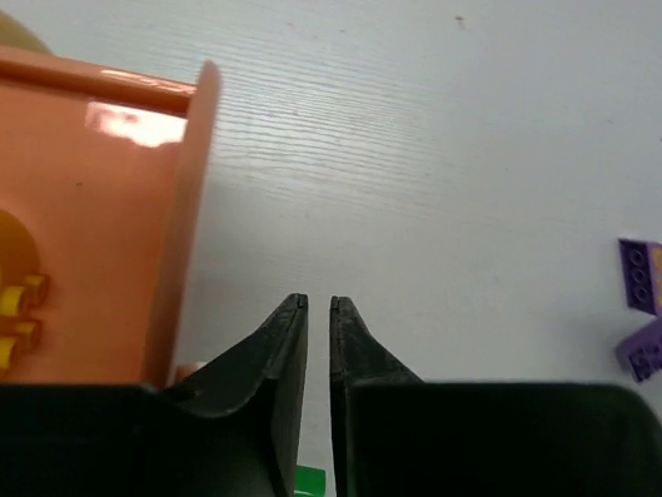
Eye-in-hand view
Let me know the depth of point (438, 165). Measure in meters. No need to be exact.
It's roughly 0.37 meters from the lens.
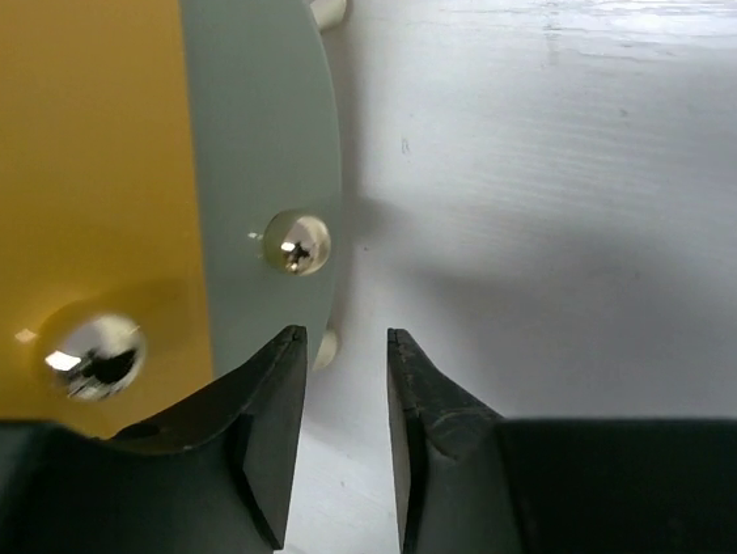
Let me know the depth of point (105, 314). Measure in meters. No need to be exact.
It's roughly 0.11 meters from the lens.
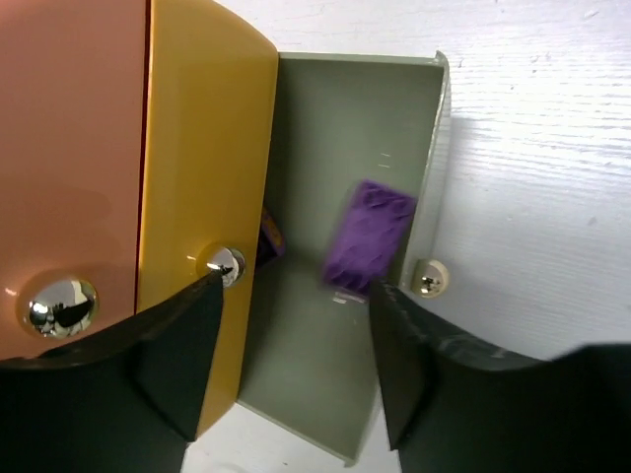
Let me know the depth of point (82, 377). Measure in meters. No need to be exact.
It's roughly 0.06 meters from the lens.
